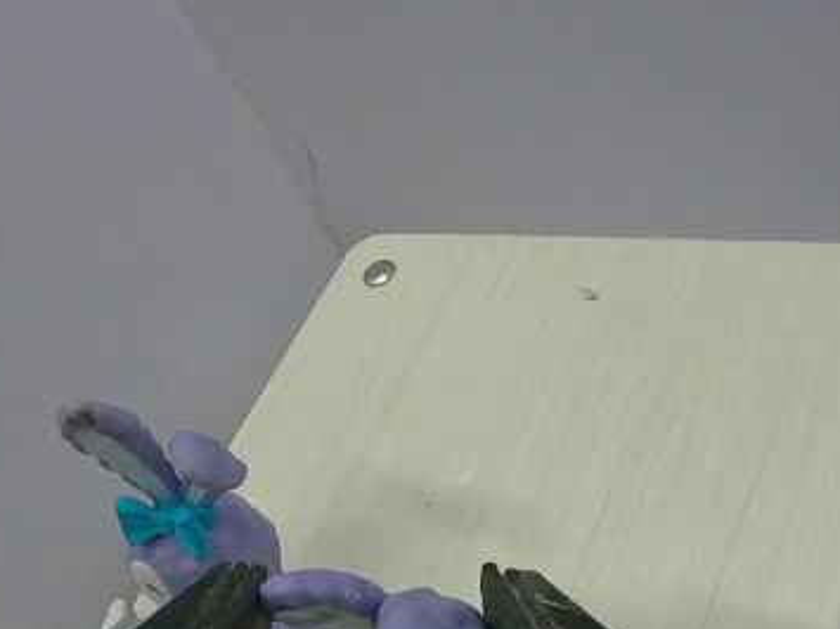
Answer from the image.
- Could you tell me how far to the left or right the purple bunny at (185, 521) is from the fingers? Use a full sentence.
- The lateral offset of the purple bunny at (185, 521) from the gripper fingertips is 3.8 cm left.
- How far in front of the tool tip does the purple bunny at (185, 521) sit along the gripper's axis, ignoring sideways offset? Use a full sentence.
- Only counting the approach direction, the purple bunny at (185, 521) is forward of the fingertip plane by 3.0 cm.
